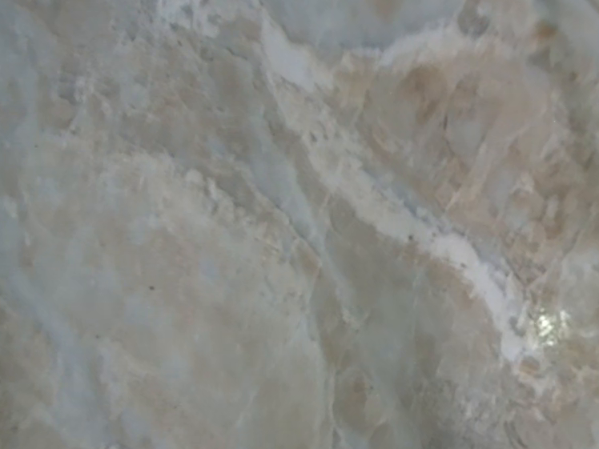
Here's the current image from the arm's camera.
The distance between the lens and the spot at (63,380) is sixteen centimetres.
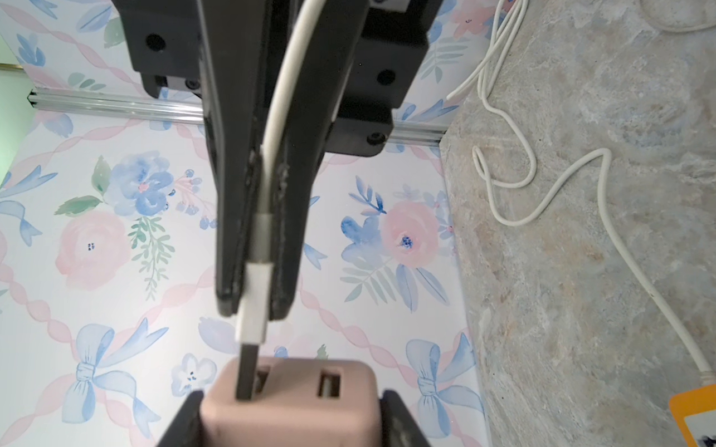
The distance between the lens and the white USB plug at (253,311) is eight centimetres.
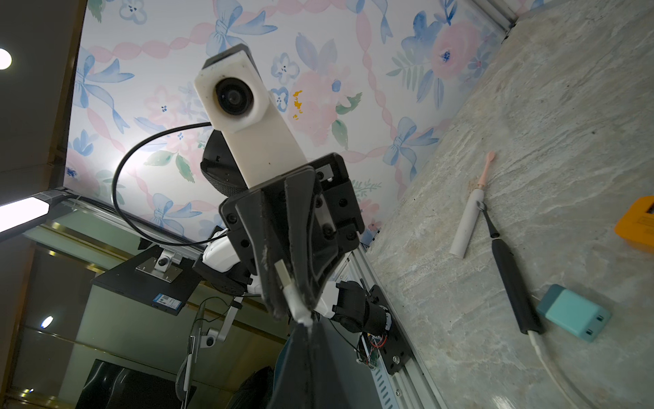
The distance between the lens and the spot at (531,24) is fifty-three centimetres.
